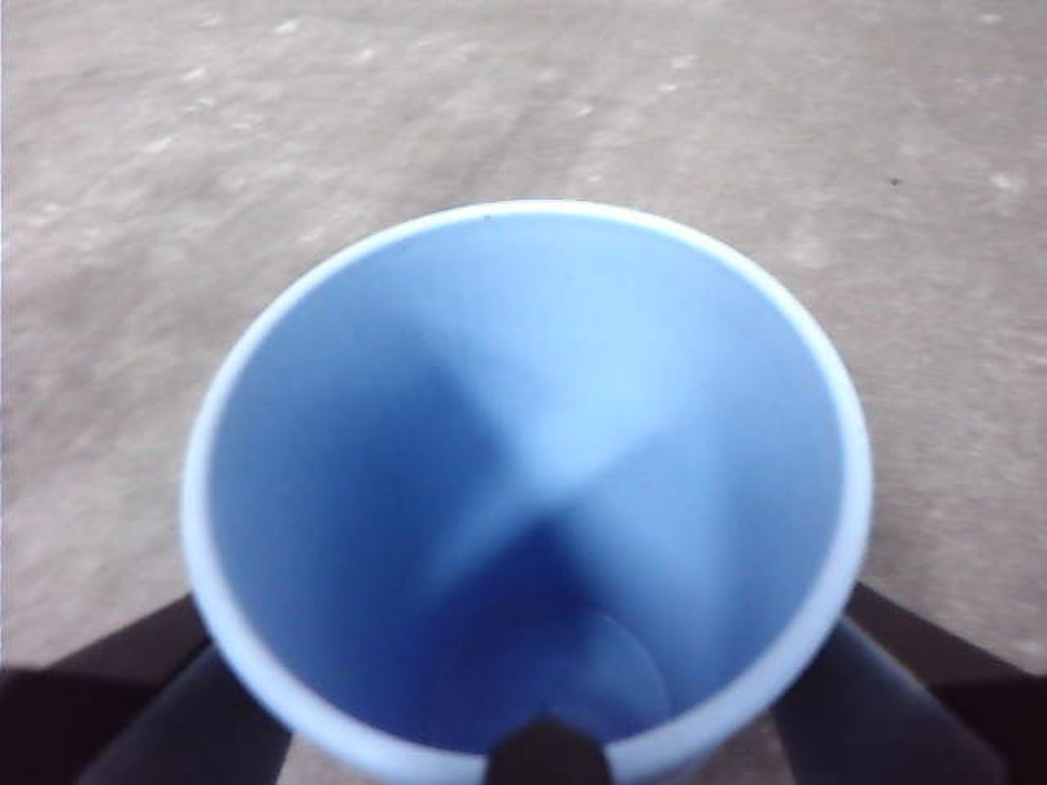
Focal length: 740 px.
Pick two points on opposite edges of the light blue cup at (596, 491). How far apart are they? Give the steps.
True size ~ 7.0 cm
Edge pixels: (183, 495), (869, 489)
Apparent size = sqrt((869 - 183)**2 + (495 - 489)**2) = 686 px
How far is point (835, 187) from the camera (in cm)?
28.8
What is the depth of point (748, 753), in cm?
15.8
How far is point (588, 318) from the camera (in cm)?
11.4
